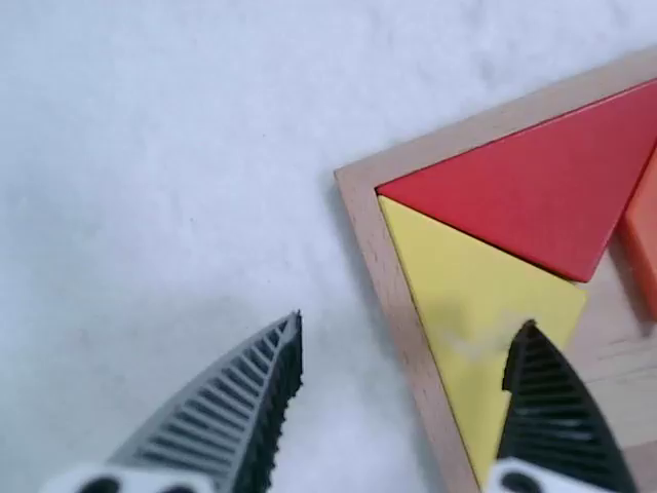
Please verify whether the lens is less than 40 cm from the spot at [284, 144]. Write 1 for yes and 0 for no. 1
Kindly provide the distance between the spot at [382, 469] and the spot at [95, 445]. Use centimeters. 9.8 cm.
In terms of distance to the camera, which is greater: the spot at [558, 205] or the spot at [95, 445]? The spot at [95, 445].
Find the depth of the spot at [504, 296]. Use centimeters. 13.6 cm.
